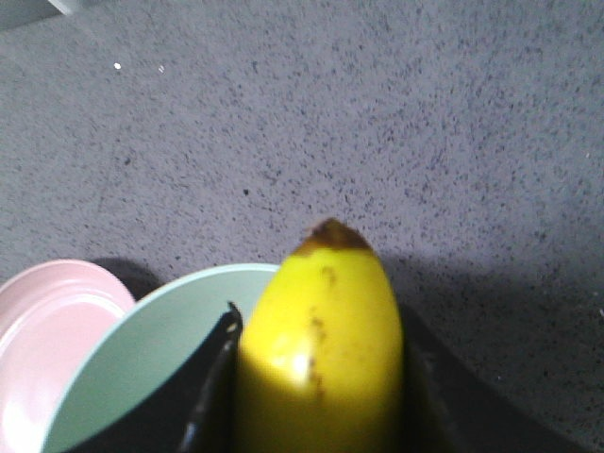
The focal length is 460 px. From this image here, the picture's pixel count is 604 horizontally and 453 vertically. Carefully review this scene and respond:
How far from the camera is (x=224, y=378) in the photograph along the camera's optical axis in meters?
0.091

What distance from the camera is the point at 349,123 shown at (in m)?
0.336

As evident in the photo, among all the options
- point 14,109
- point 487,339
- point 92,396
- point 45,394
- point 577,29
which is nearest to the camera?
point 92,396

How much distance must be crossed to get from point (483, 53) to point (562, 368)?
8.03 inches

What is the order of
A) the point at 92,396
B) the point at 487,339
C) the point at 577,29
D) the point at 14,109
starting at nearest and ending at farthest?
the point at 92,396, the point at 487,339, the point at 577,29, the point at 14,109

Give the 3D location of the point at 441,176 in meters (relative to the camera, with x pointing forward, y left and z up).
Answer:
(0.294, -0.086, 0.025)

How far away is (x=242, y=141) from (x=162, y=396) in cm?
30.5

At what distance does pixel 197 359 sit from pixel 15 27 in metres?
0.663

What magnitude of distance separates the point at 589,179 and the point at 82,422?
296 mm

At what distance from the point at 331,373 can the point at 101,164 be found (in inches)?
15.67

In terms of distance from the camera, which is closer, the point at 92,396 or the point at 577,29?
the point at 92,396

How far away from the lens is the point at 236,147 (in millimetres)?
368

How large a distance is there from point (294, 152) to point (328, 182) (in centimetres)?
4.0

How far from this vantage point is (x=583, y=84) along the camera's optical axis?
0.282m

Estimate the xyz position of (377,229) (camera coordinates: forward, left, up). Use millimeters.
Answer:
(298, -46, -8)

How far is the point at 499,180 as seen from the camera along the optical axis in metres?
0.280

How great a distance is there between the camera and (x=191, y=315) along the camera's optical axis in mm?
233

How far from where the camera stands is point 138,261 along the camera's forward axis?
36.3 centimetres

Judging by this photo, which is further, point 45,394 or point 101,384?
point 45,394

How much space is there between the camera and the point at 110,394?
23.6 cm

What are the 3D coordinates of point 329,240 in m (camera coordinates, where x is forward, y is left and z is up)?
(0.100, -0.005, -0.005)

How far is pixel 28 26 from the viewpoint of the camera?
1.897 feet

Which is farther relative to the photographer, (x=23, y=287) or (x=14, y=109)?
(x=14, y=109)
